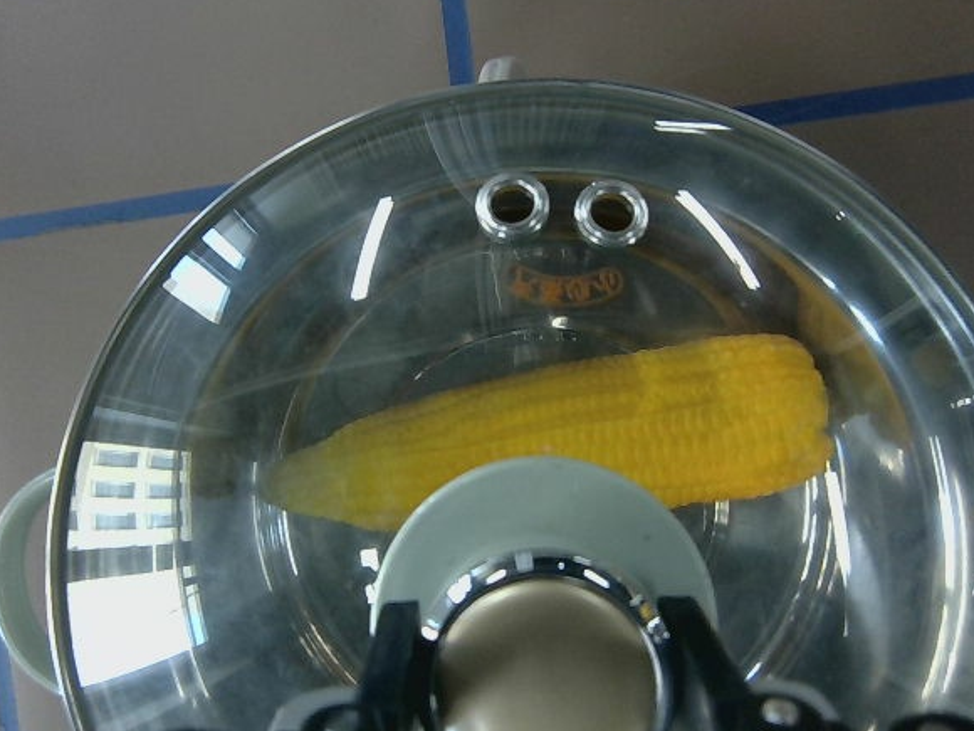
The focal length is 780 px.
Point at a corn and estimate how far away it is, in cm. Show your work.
Pixel: (707, 420)
Edges: (278, 466), (827, 407)
Size in pixels = √((827 - 278)² + (466 - 407)²) = 552 px
Actual size ≈ 17.0 cm
Distance = focal length × actual size / size in pixels = 780 × 17.0 / 552 = 24.0 cm
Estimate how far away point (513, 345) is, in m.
0.275
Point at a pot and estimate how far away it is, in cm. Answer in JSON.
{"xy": [459, 237], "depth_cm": 23.7}
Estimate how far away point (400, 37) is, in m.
0.324
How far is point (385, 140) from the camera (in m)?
0.197
